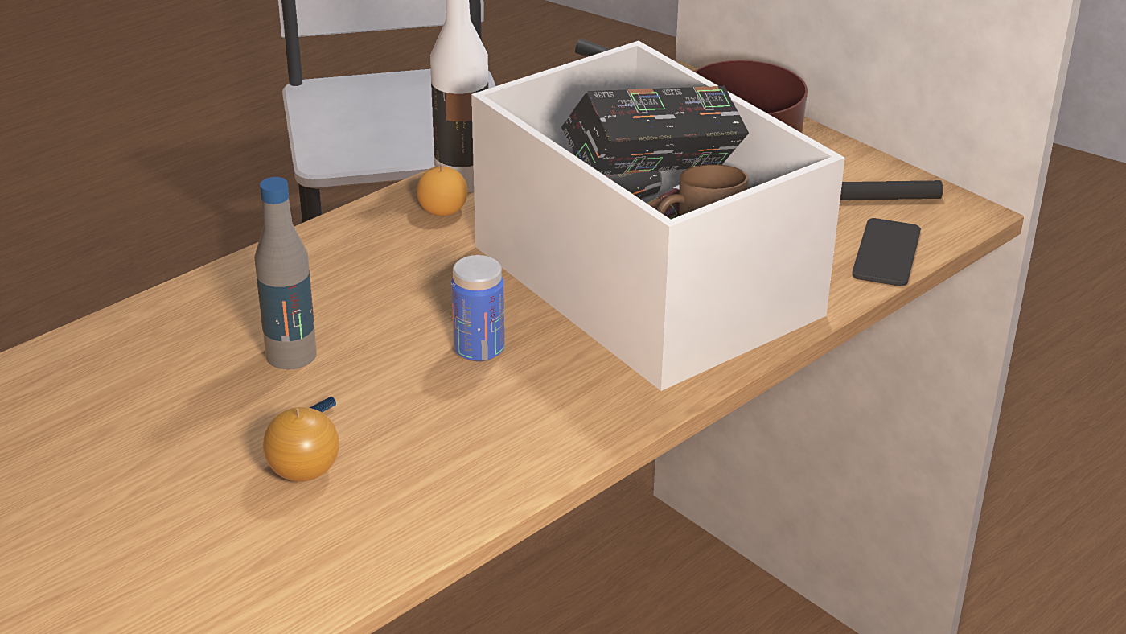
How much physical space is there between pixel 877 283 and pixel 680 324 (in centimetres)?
34.8

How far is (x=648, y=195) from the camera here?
216.2cm

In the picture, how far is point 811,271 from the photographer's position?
199.6cm

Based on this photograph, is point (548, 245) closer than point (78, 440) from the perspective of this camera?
No

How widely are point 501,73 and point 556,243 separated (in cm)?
265.2

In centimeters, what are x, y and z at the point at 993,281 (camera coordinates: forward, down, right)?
(233.8, -5.0, 59.8)

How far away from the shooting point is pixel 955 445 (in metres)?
2.516

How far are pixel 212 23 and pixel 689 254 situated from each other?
129.80 inches

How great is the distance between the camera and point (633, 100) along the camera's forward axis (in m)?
1.968

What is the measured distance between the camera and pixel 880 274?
6.948 feet

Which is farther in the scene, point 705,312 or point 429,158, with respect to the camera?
point 429,158

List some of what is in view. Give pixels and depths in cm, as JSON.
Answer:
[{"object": "jar", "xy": [478, 308], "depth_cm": 192.3}, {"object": "phone", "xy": [886, 252], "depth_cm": 216.1}]

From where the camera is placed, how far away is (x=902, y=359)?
2.529 m

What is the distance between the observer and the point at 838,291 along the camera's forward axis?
210.0 cm

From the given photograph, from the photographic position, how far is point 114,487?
1.782 m

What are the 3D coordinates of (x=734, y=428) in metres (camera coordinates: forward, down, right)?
(2.892, 0.191, 0.295)

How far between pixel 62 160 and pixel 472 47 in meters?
2.284
